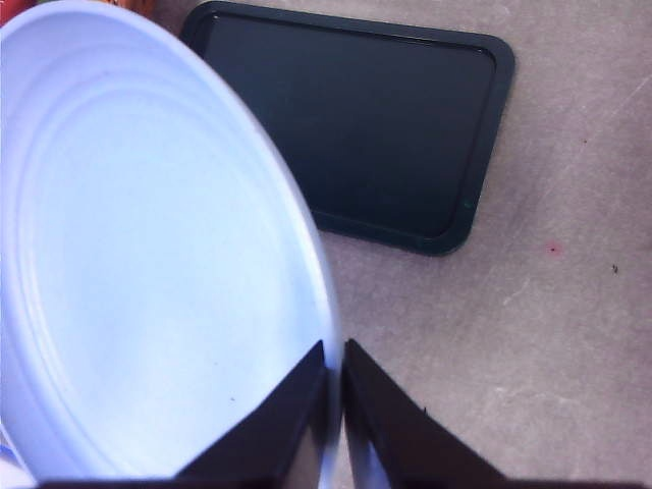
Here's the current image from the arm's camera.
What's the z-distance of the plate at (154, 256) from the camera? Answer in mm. 153 millimetres from the camera.
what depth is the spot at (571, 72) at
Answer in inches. 12.6 inches, roughly.
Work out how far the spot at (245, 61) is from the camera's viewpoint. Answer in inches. Approximately 14.8 inches.
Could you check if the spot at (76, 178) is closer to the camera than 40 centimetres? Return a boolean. true
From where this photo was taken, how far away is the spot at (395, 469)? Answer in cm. Estimated at 6.6 centimetres.
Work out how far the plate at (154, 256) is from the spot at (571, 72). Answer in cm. Roughly 30.4 centimetres.
